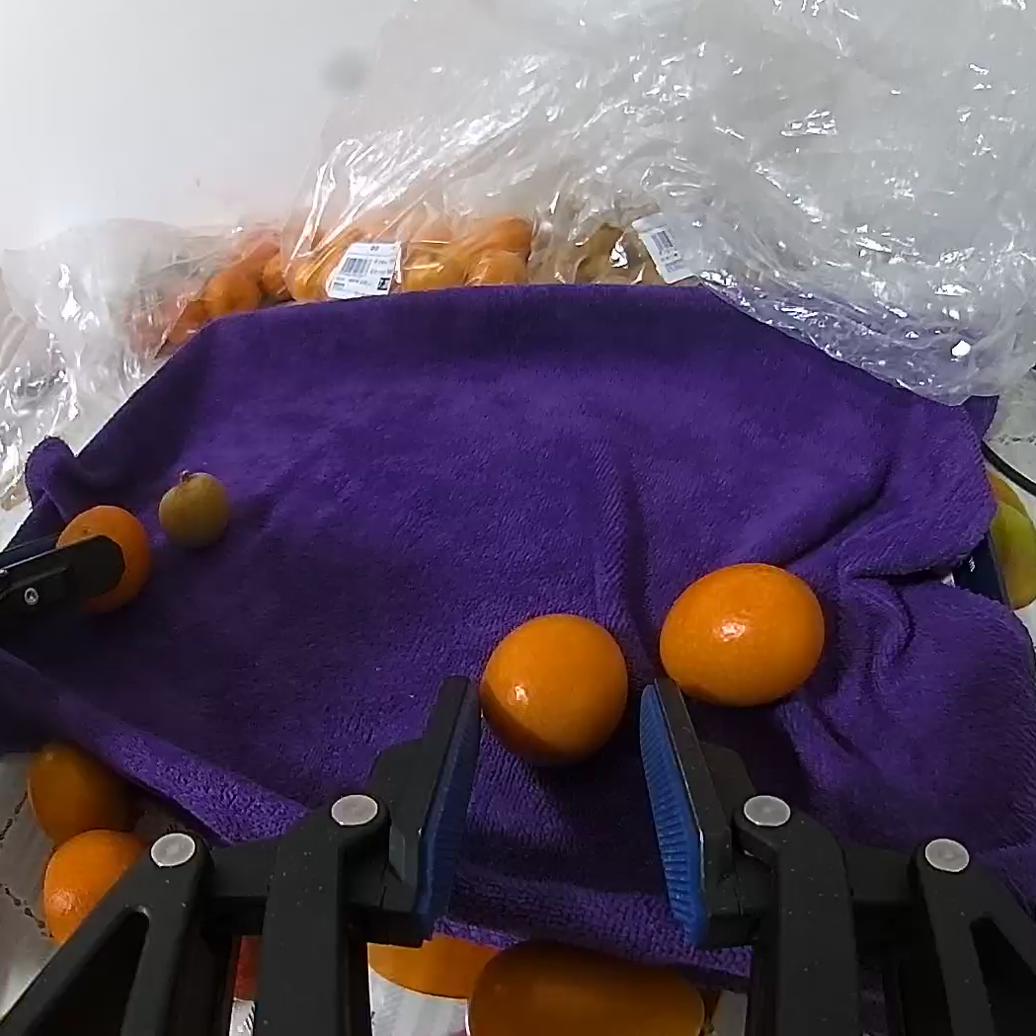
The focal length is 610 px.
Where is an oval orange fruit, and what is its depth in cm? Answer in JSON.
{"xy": [743, 633], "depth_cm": 11.9}
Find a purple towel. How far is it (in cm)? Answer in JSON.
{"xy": [440, 468], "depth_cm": 20.9}
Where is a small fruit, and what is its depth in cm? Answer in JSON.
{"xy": [556, 1016], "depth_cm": 7.9}
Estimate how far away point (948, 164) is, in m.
0.15
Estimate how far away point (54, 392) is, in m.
0.28
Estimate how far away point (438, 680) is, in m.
0.15
